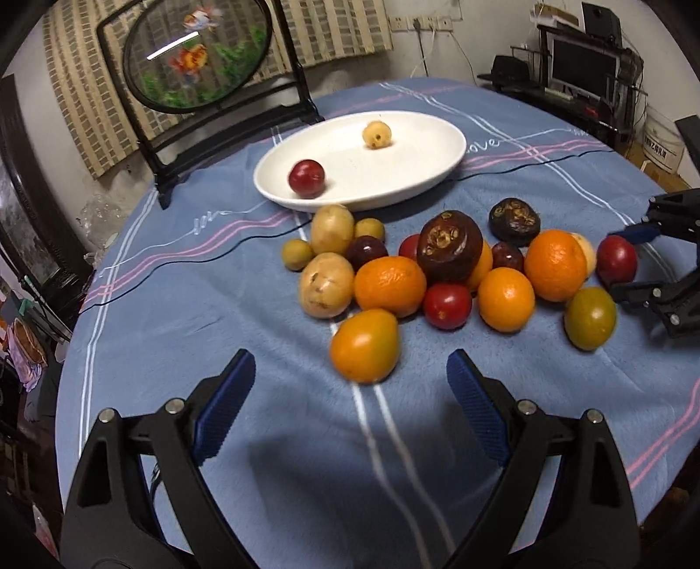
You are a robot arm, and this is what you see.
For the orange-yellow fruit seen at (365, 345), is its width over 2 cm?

yes

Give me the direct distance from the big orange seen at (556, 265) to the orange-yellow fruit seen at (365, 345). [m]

0.120 m

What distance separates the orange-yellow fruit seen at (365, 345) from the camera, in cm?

13.2 cm

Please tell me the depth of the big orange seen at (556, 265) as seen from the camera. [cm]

12.2 cm

